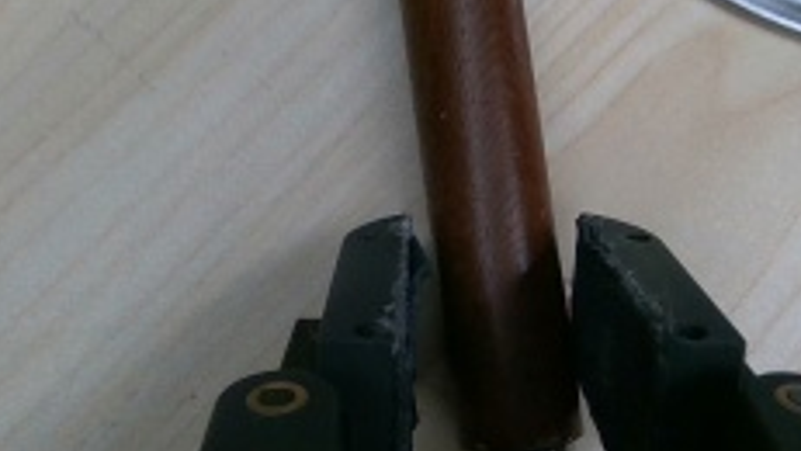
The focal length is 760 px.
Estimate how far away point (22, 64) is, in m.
0.120
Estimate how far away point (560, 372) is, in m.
0.092
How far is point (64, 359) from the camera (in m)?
0.116
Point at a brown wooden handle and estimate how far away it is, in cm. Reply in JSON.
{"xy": [483, 161], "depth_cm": 9.5}
